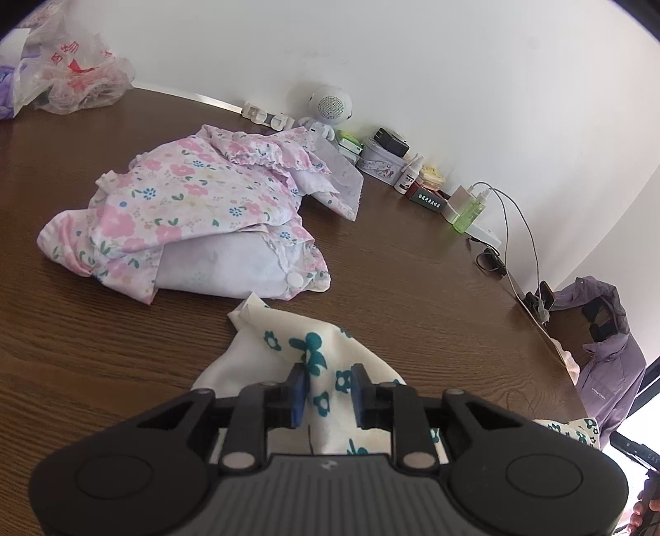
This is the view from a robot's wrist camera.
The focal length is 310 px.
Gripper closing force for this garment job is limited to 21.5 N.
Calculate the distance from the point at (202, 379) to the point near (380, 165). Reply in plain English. Approximately 56.5 cm.
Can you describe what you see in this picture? Two crumpled patterned garments lie on a dark brown wooden table in front of my black gripper, with small items along the white wall and a purple jacket off to the right.
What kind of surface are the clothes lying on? A dark brown wood-grain tabletop
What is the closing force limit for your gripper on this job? 21.5 N
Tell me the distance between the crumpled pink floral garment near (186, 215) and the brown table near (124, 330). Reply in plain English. 8.3 cm or so.
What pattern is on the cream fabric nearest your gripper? Teal-green flowers
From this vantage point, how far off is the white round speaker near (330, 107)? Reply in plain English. The camera is 48.8 cm from the white round speaker near (330, 107).
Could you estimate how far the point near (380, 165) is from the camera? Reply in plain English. I'd say 58.8 cm.
